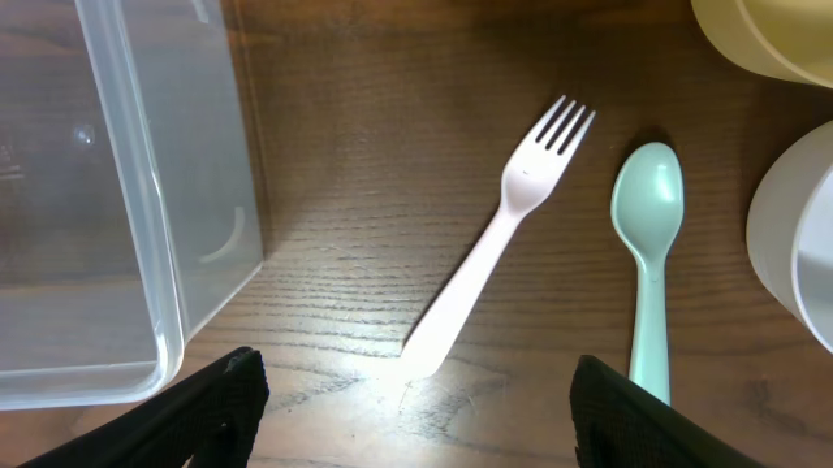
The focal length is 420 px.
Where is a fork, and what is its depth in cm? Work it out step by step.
Location: (548, 147)
Edges: (413, 379), (573, 102)
Span in pixels = √((573 - 413)² + (379 - 102)²) = 320 px
Real span ≈ 16.7 cm
Depth = focal length · real span / span in pixels = 420 · 16.7 / 320 = 21.9 cm
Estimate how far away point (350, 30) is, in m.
0.199
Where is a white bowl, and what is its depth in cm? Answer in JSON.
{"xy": [790, 209], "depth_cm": 16.9}
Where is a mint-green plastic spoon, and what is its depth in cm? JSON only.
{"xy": [646, 206], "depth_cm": 19.8}
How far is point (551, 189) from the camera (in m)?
0.204
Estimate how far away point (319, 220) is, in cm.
22.1
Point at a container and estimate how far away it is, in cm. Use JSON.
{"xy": [117, 311], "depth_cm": 24.0}
